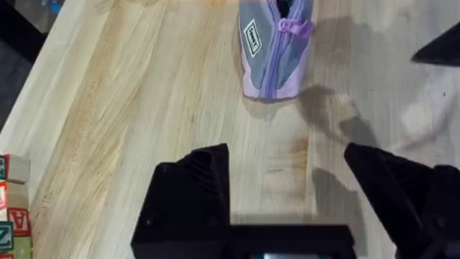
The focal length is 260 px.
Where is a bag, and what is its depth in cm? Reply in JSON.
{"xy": [275, 22], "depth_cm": 26.2}
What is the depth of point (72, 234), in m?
0.300
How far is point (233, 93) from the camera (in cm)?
34.4
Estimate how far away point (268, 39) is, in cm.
27.4
